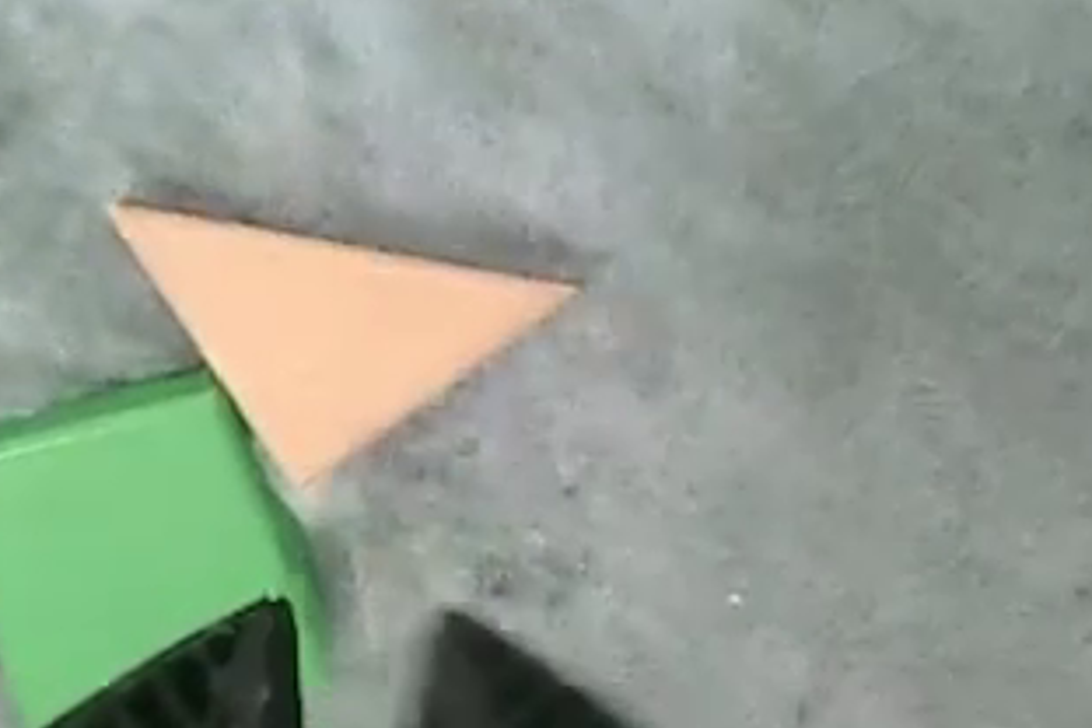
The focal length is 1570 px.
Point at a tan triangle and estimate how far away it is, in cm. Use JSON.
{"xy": [330, 327], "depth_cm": 16.0}
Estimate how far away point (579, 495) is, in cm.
17.4
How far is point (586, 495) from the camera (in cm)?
17.4
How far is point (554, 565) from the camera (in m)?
0.18
